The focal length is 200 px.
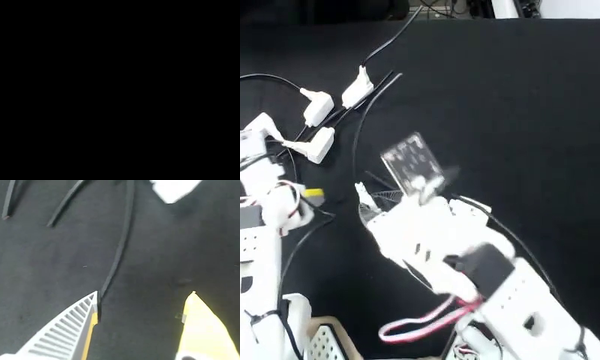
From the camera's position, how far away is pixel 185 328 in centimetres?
9.4

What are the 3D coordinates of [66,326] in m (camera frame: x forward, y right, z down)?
(0.096, -0.026, 0.027)

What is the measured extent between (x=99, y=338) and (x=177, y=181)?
5.40 inches

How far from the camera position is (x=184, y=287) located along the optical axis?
0.576 feet

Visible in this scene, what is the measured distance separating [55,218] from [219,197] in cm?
14.0

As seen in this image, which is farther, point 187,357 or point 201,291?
point 201,291

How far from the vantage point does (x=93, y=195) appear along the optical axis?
162 millimetres

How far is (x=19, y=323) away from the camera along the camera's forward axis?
0.16 meters

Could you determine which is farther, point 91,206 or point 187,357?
point 91,206

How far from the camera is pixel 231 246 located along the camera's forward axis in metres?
0.18

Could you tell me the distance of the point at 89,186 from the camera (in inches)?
6.35

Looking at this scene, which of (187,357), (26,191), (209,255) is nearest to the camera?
(187,357)

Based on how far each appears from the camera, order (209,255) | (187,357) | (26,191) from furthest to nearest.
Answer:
(209,255)
(26,191)
(187,357)

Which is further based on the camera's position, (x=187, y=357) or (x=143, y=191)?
(x=143, y=191)

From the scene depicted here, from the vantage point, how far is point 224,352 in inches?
3.13

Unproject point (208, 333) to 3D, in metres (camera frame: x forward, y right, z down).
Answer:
(0.089, 0.038, 0.028)

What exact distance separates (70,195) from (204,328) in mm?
134

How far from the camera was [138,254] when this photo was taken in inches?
6.66

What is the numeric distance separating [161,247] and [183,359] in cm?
10.9

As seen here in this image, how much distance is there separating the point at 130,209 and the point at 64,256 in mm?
67

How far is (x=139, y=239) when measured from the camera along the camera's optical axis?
0.17 metres

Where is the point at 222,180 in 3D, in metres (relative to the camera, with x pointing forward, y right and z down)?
(0.175, 0.088, -0.077)
